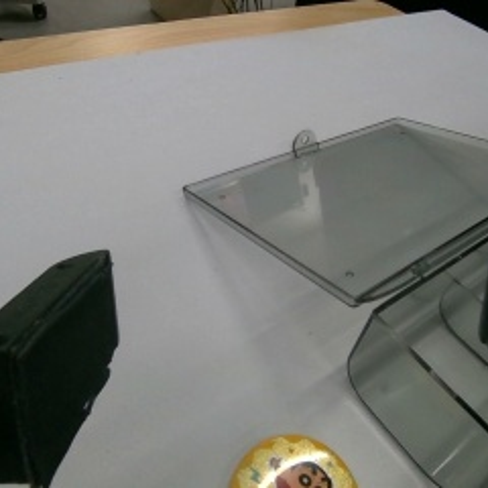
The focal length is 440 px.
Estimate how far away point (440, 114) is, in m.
0.349
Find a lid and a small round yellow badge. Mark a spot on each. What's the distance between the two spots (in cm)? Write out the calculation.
Lid: at (367, 208), depth ≈ 25.6 cm
Small round yellow badge: at (289, 462), depth ≈ 14.9 cm
Difference in the image plane ≈ 10.9 cm
Depth difference = 25.6 − 14.9 = 10.7 cm
Total distance = √(difference in the image plane² + depth difference²) = √(10.9² + 10.7²) = 15.3 cm
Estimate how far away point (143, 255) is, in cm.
20.8
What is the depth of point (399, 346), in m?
0.191
